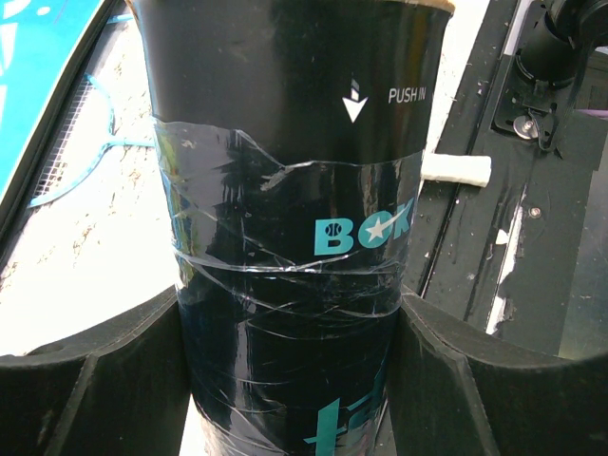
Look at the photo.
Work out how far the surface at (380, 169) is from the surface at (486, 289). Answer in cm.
My estimate is 32 cm.
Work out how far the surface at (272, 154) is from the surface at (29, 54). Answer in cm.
My estimate is 52 cm.
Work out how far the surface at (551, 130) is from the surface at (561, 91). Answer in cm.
My estimate is 5 cm.
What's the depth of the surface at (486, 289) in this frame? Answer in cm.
Roughly 35 cm from the viewpoint.
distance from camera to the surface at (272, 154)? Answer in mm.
Its depth is about 66 mm.
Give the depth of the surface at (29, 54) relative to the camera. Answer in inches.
The surface at (29, 54) sits about 17 in away.
